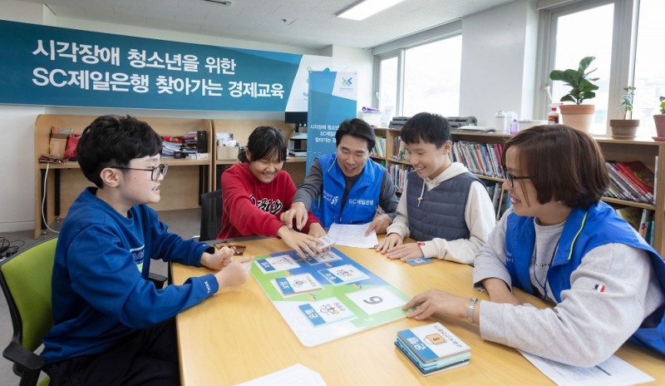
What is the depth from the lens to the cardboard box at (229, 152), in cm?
522.3
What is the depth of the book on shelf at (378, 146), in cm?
493.8
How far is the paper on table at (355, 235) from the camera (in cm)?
186.9
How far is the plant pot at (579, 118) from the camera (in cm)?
271.3
